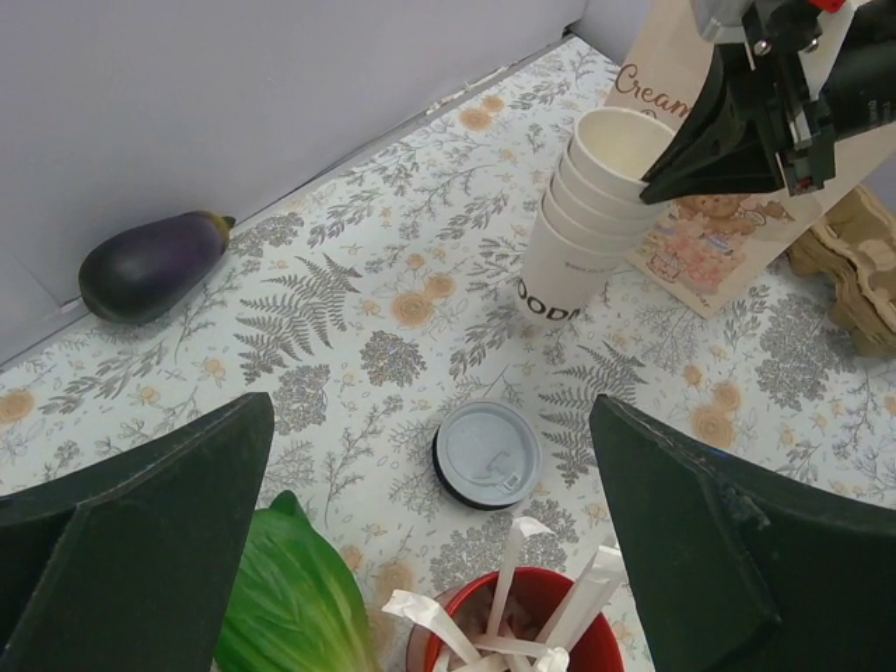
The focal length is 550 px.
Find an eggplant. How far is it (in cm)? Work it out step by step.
Location: (144, 269)
Edges: (84, 302), (232, 228)
Apparent size = √((232 - 84)² + (302 - 228)²) = 165 px
Physical size ≈ 14.5 cm
Depth = focal length · physical size / apparent size = 550 · 14.5 / 165 = 48.3 cm
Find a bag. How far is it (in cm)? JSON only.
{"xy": [707, 248], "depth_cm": 52.1}
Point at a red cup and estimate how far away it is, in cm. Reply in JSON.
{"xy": [539, 588], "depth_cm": 32.4}
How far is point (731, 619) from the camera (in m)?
0.08
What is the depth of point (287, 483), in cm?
45.6
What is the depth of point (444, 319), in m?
0.55
